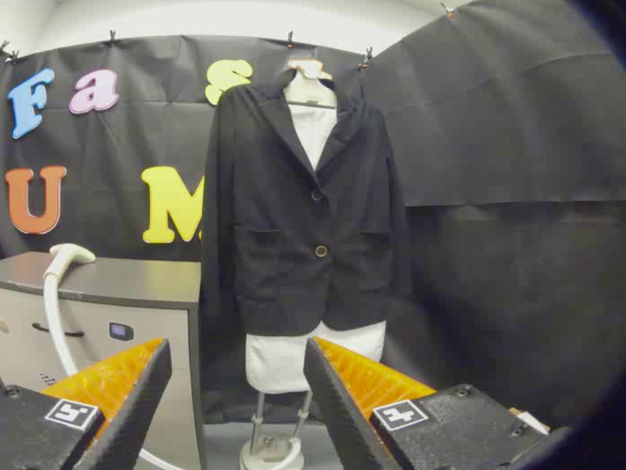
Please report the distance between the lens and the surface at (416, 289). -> Somewhere near 98.6 cm.
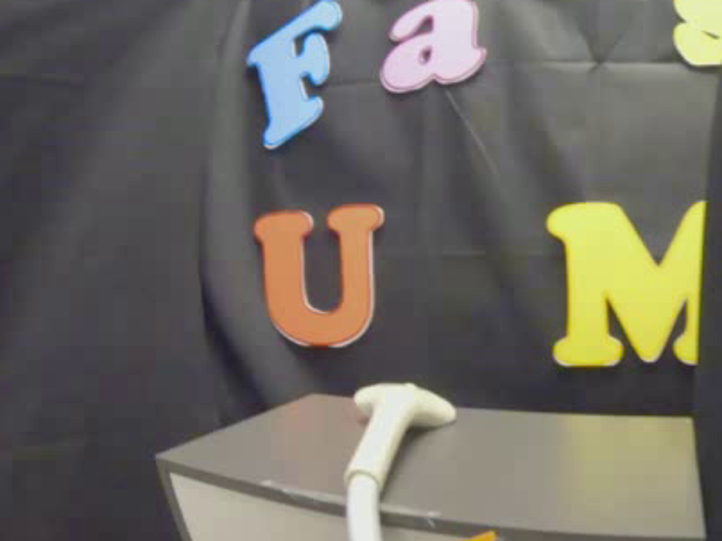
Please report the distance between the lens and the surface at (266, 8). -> Somewhere near 134.5 cm.
